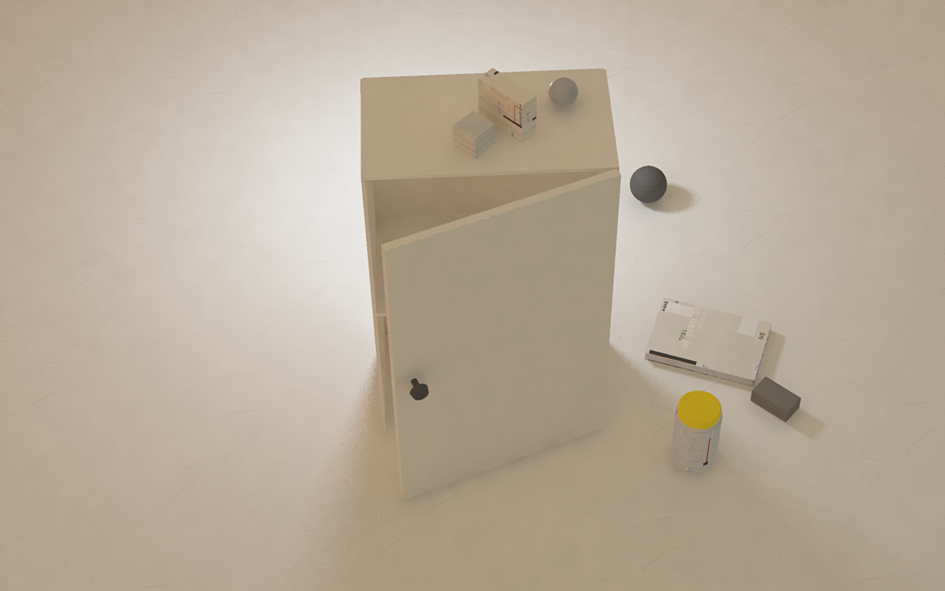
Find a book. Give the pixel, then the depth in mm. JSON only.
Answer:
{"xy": [708, 341], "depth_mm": 2953}

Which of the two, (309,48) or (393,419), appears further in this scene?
(309,48)

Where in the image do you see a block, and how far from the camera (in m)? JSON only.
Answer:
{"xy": [775, 399], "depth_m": 2.860}

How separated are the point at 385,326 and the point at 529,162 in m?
0.62

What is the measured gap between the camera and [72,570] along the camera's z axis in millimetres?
2702

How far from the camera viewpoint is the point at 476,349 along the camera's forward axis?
8.428 feet

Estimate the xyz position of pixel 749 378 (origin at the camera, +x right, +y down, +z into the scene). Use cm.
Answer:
(45.3, 13.6, 290.2)

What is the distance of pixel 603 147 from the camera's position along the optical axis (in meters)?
2.45

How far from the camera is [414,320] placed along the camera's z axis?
8.084 ft

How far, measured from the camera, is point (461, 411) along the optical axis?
2.67 metres

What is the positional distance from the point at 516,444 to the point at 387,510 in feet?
0.74

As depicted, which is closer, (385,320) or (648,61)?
(385,320)

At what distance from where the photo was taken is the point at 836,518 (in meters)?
2.74

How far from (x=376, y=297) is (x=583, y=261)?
336 millimetres

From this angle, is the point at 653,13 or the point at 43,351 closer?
the point at 43,351

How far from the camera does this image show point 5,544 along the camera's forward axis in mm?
2734

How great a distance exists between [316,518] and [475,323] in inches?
17.96

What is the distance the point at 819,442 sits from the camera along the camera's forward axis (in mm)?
2839

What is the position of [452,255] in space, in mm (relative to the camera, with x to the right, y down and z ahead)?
(-27, -54, 2395)
